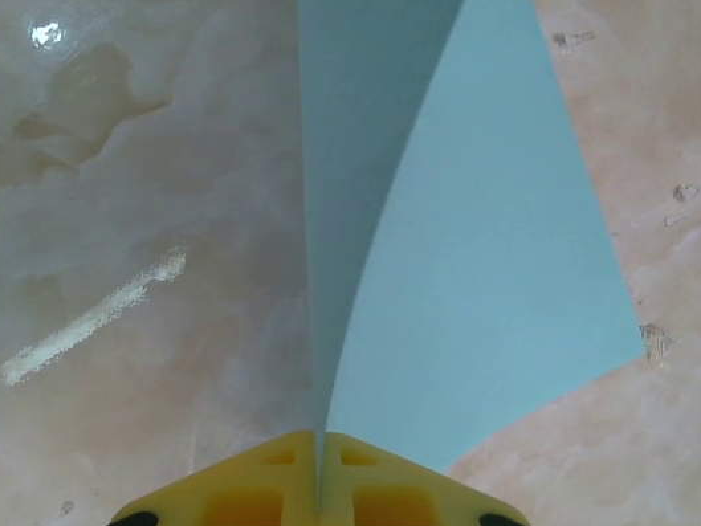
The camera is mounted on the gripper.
distance camera to the spot at pixel column 574, row 127: 7.5 inches
closest between the spot at pixel column 369, row 494 and the blue sheet at pixel column 497, row 276: the spot at pixel column 369, row 494
depth of the spot at pixel column 159, row 207: 6.3 inches
the spot at pixel column 539, row 379 observed depth: 7.7 inches
the spot at pixel column 20, row 302 distance from viewpoint: 6.0 inches
